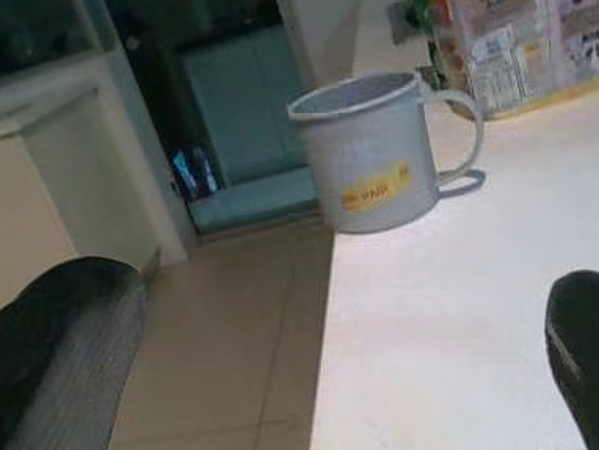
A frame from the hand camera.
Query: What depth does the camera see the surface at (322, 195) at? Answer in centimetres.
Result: The camera is 38.4cm from the surface at (322, 195).
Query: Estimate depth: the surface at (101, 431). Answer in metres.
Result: 0.085m or so.
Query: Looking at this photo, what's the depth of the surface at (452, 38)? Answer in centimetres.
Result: 48.4cm from the camera.
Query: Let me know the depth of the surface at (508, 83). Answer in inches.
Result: Maybe 19.0in.
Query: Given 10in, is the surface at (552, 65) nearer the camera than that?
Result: no
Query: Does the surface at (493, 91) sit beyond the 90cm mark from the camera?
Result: no
